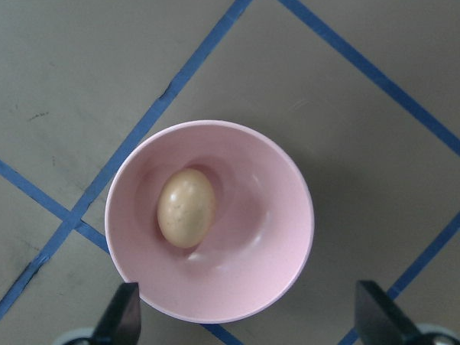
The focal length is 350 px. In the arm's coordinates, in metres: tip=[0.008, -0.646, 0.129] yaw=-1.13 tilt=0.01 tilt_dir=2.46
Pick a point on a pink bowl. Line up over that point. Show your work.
Pink bowl: at (251, 255)
Going straight down, the gripper lands at: (234, 219)
Gap right in the image ≈ 0.013 m
Gap up in the image ≈ -0.025 m
Image right, in the arm's axes = (cos(yaw), sin(yaw)) = (cos(-1.13), sin(-1.13)) = (0.427, -0.904)
Image up, in the arm's axes = (-sin(yaw), cos(yaw)) = (0.904, 0.427)
Move = gap right × image right + gap up × image up = 0.013 × (0.427, -0.904) + (-0.025) × (0.904, 0.427) = (-0.017, -0.022) m
New position = tip + move = (0.008, -0.646) + (-0.017, -0.022) = (-0.009, -0.668) m
Length of the move = √((-0.017)² + (-0.022)²) = 0.028 m
Lined up to begin with (within 0.02 m)? 0.028 ≥ 0.02, so no
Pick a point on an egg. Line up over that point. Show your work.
Egg: at (187, 196)
Going straight down, the gripper lands at: (234, 219)
Gap right in the image ≈ -0.035 m
Gap up in the image ≈ 0.022 m
Image right, in the arm's axes = (cos(yaw), sin(yaw)) = (cos(-1.13), sin(-1.13)) = (0.427, -0.904)
Image up, in the arm's axes = (-sin(yaw), cos(yaw)) = (0.904, 0.427)
Move = gap right × image right + gap up × image up = -0.035 × (0.427, -0.904) + 0.022 × (0.904, 0.427) = (0.005, 0.041) m
New position = tip + move = (0.008, -0.646) + (0.005, 0.041) = (0.013, -0.605) m
Length of the move = √(0.005² + 0.041²) = 0.041 m
Lined up to begin with (within 0.02 m)? 0.041 ≥ 0.02, so no
